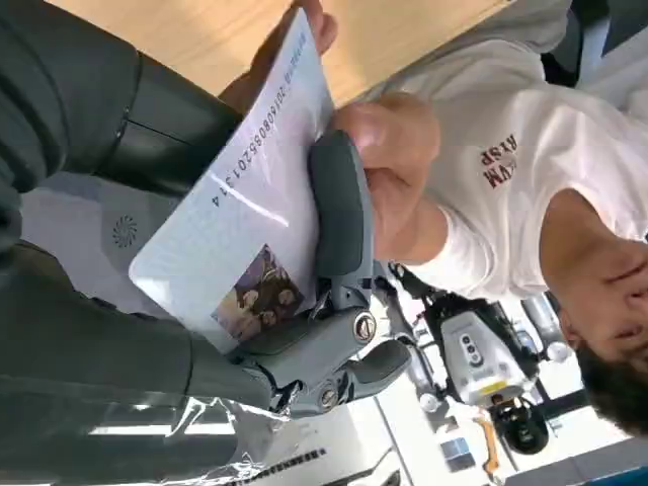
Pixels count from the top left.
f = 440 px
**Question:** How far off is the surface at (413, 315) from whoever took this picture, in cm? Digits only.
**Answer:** 219.9

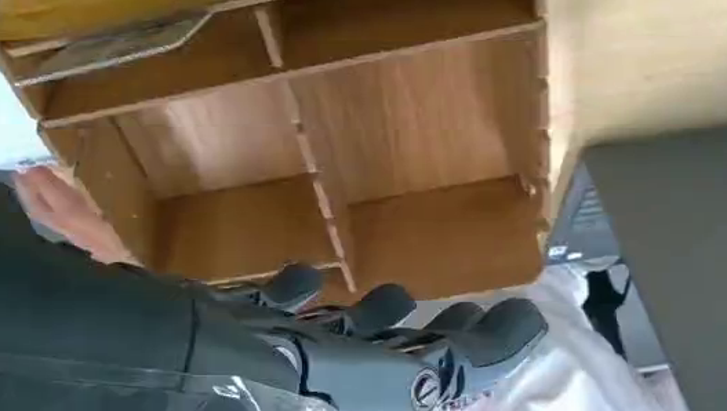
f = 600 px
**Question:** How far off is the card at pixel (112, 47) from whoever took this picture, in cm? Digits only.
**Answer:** 19.7

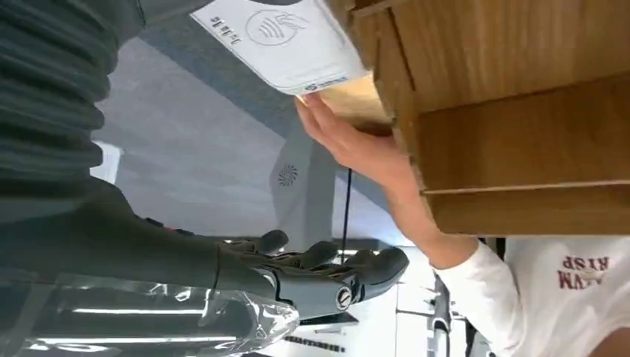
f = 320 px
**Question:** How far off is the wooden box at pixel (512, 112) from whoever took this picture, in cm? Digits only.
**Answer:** 17.2

